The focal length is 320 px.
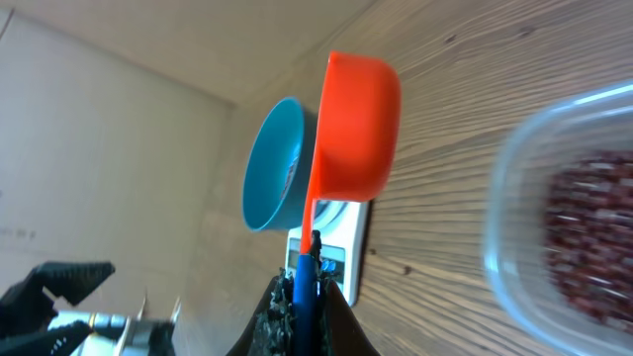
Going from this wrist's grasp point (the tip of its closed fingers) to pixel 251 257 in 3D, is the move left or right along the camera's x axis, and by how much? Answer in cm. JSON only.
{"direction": "left", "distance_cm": 12.2}

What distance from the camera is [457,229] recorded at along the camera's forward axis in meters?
0.267

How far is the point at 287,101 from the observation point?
397mm

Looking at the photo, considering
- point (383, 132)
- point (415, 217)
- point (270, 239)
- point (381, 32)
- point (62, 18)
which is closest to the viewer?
point (383, 132)

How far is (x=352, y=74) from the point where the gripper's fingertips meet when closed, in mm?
77

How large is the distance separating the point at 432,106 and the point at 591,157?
0.567 feet

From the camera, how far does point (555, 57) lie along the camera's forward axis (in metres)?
0.237

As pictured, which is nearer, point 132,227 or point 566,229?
point 566,229

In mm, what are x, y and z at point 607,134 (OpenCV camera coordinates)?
(144, -20, 156)

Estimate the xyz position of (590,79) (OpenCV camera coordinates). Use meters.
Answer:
(0.186, -0.065, 0.213)

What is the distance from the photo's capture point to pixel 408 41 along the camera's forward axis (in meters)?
0.393

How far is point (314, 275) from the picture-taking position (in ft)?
0.273

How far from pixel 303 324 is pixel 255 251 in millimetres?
573

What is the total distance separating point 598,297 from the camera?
0.505 feet

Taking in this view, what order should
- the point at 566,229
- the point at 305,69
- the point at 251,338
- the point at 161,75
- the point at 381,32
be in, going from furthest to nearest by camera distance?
the point at 161,75, the point at 305,69, the point at 381,32, the point at 566,229, the point at 251,338

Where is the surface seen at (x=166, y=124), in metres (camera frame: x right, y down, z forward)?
(-0.474, -0.169, 1.031)

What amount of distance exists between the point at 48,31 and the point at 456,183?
3.590 ft

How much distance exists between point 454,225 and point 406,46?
0.238 meters

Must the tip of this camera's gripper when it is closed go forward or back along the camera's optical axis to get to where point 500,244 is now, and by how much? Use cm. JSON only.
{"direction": "forward", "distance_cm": 6.9}

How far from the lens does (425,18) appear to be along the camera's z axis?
37.9cm

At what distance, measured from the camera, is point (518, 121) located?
0.813ft

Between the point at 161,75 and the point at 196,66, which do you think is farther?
the point at 161,75

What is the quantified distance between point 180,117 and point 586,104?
1075mm

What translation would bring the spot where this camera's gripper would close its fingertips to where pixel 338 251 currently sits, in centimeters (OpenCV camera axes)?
(2.8, 5.0, 26.7)

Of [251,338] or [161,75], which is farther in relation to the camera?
[161,75]

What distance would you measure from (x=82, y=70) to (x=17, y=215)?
43.2 centimetres

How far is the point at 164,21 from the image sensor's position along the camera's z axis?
0.689 metres
